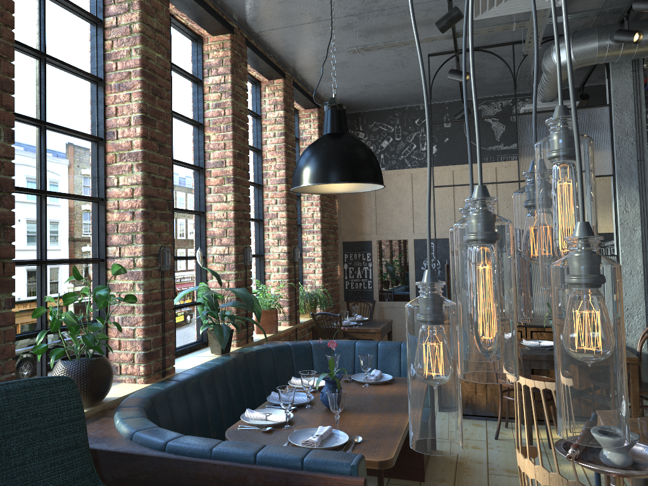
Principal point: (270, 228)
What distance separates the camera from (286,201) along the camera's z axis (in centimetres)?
535

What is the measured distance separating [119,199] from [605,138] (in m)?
4.00

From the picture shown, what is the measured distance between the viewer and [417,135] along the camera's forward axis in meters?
6.92

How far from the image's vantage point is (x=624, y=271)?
14.8ft

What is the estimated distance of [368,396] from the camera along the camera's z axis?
3261mm

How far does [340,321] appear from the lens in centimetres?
545

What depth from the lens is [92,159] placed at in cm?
312

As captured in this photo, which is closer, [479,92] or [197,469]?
[197,469]

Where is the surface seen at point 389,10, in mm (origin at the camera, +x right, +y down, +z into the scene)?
(890, -1648, 4211)

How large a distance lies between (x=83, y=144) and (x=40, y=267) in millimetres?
738

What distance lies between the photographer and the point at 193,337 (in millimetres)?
4125

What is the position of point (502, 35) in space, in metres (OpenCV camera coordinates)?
(1.97, -1.65, 4.77)

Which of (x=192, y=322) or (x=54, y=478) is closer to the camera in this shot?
(x=54, y=478)

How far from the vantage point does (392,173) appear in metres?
6.99

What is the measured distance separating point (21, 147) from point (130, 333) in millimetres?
1129

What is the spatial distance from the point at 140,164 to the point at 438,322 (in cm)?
252

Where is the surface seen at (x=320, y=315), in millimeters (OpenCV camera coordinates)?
(498, 871, 5591)

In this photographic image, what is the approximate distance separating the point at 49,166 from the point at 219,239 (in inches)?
65.3

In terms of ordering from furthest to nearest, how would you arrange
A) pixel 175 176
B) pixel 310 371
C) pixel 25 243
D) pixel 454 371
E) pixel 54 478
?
pixel 175 176, pixel 310 371, pixel 25 243, pixel 54 478, pixel 454 371

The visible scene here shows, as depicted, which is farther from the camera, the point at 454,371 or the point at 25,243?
the point at 25,243

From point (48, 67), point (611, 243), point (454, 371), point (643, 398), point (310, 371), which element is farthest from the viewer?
point (611, 243)

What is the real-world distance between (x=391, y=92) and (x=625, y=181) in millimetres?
2662

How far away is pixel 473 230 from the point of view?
0.75m
